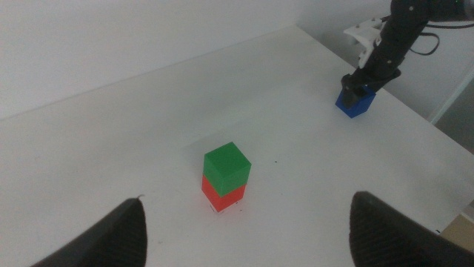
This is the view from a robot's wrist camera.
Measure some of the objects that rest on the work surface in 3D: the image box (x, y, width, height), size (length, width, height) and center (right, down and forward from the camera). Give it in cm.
red cube: [201, 174, 45, 38], [6.7, 3.7, 4.1], [-2.5, 10.0, 52.8] cm

